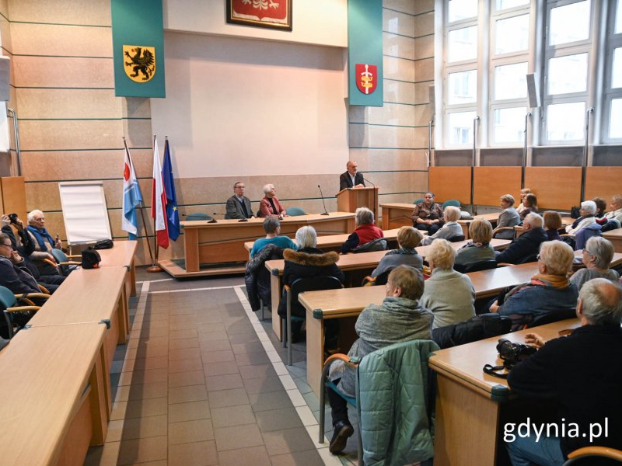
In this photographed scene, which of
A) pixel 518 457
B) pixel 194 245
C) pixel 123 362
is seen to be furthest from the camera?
pixel 194 245

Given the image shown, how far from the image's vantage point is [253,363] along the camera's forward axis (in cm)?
446

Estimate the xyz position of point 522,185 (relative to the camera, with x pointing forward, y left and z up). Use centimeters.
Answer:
(932, -388, 88)

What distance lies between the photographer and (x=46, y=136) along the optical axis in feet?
25.6

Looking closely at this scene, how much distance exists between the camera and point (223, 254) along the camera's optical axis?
7.71 m

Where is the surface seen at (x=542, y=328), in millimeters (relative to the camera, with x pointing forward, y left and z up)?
(2809, -1277, -526)

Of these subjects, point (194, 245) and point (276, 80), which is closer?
point (194, 245)

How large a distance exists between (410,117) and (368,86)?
1683 mm

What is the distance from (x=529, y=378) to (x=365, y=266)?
2.92 meters

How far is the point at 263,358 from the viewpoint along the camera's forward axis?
15.0 feet

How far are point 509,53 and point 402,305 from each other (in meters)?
8.56

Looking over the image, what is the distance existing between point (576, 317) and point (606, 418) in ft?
3.80

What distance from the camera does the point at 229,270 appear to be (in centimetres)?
768

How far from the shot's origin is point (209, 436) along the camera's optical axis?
329cm

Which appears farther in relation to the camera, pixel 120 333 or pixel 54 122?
pixel 54 122

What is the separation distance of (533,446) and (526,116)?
8228 mm

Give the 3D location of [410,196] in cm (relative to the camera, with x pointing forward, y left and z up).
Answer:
(1127, -219, 82)

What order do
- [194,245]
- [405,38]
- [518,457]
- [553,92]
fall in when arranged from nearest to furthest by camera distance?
[518,457] → [194,245] → [553,92] → [405,38]

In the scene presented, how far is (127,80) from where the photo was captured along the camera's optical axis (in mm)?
7796

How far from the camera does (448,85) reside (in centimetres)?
1079

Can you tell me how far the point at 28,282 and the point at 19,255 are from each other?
17.9 inches

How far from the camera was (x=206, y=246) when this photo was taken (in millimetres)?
7606

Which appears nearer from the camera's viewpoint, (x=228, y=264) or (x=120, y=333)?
(x=120, y=333)
